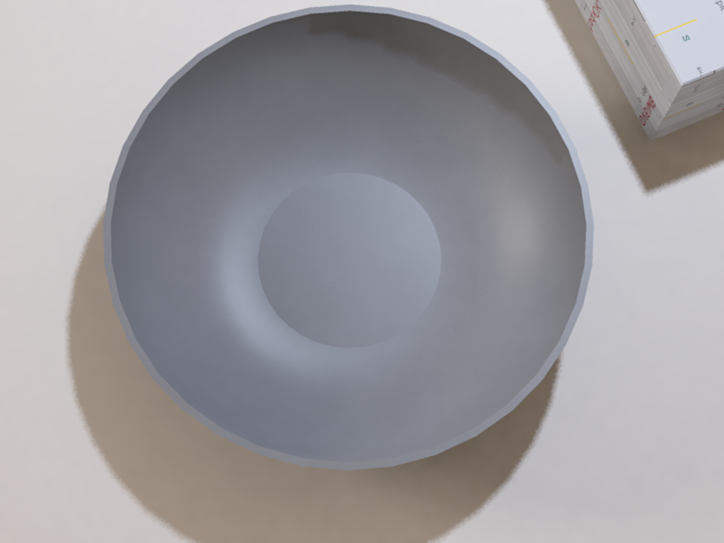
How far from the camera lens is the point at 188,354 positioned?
20.40 inches

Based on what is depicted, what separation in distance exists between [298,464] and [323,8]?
0.193 metres

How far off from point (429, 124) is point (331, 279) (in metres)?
0.082

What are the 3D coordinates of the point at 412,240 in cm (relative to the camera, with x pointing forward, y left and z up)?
(55.4, -2.2, 1.4)

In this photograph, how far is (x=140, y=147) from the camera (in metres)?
0.523

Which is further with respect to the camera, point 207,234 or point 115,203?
point 207,234

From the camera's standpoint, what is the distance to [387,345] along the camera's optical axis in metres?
0.540

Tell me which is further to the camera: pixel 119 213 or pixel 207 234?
pixel 207 234

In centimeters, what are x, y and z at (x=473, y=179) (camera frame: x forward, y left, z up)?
(55.5, -4.9, 4.1)

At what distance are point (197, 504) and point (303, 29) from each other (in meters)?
0.206

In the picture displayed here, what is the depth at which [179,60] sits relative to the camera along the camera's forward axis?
583 mm

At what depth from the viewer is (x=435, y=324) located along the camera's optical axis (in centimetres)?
54.2

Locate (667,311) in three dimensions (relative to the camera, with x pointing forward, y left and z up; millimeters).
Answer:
(549, -133, -17)

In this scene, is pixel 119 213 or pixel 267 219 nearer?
pixel 119 213

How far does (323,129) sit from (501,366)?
0.444ft

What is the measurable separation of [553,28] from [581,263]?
0.453 feet

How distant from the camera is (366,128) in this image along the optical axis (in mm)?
564

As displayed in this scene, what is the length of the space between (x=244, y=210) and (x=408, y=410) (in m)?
0.116

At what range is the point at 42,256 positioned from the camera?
556 mm

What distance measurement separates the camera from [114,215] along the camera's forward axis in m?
0.510

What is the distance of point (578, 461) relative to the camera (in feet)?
1.739
